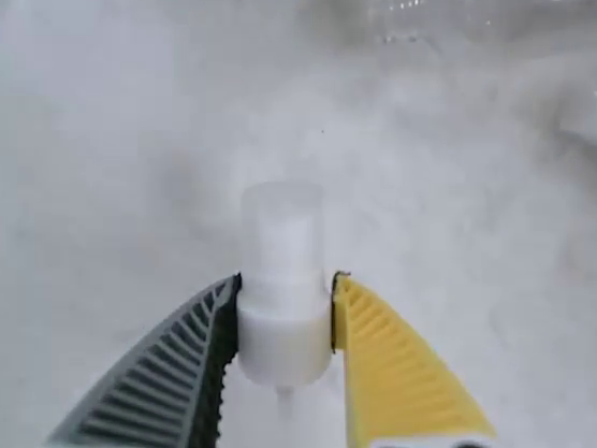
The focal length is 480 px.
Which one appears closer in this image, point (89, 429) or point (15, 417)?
point (89, 429)

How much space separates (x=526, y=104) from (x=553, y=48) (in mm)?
24

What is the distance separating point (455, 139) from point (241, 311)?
10.9 cm

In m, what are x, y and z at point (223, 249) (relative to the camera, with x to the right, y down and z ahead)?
(-0.031, 0.011, 0.202)

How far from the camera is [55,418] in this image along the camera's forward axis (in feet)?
0.718

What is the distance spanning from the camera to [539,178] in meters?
0.172

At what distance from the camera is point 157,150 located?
0.679 feet

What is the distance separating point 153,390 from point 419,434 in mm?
49

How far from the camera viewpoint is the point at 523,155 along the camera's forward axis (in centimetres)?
17.3

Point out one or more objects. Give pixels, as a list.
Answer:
- clear bottle (412, 0)

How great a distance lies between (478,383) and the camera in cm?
17.4

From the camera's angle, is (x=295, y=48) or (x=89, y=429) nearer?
(x=89, y=429)

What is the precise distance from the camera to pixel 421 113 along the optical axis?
0.185m

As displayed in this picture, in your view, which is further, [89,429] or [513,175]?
[513,175]

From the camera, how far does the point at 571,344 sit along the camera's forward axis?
16.6 centimetres

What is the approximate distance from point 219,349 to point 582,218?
5.28 inches

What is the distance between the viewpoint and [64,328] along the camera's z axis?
21.8cm

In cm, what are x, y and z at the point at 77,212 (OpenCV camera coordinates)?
(-9.8, -0.5, 21.5)
